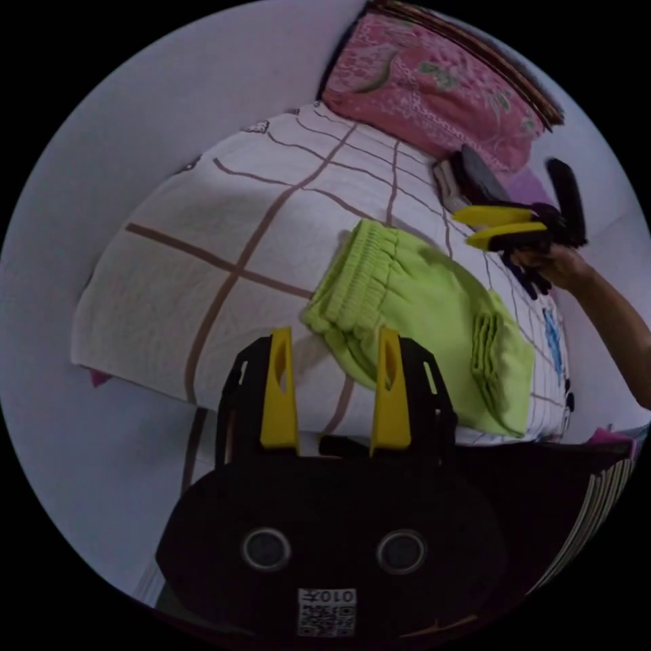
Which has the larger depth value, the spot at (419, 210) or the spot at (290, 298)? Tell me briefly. The spot at (419, 210) is the farther one.
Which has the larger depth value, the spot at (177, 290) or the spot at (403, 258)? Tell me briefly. The spot at (403, 258) is the farther one.
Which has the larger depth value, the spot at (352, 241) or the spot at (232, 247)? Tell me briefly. The spot at (352, 241) is the farther one.
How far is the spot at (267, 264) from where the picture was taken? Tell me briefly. Roughly 9.6 inches from the viewpoint.
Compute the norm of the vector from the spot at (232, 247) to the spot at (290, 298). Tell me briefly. It's about 4.5 inches.
